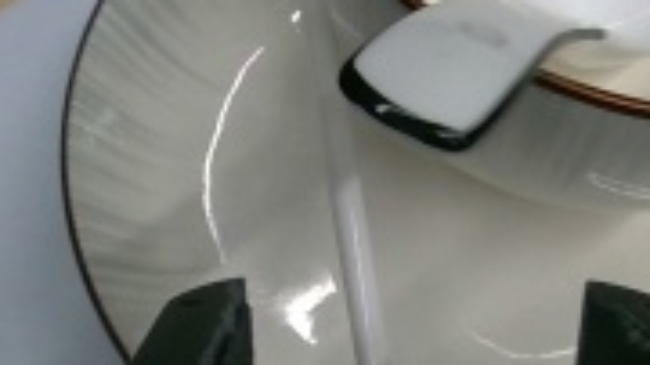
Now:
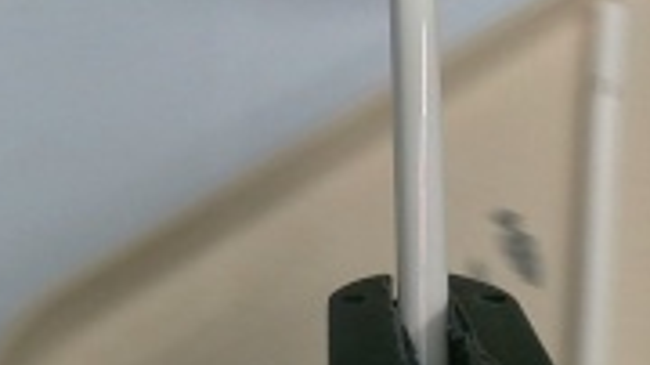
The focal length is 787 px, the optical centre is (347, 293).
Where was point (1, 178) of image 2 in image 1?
out of view
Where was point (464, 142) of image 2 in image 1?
out of view
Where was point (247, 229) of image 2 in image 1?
out of view
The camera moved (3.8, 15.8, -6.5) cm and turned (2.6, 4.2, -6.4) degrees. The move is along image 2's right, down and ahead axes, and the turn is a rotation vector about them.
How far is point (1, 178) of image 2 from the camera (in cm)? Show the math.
Match in image 1: out of view, so can't triangulate
Estimated depth: about 18.4 cm
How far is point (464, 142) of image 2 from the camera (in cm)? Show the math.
Match in image 1: out of view, so can't triangulate
Estimated depth: about 20.1 cm
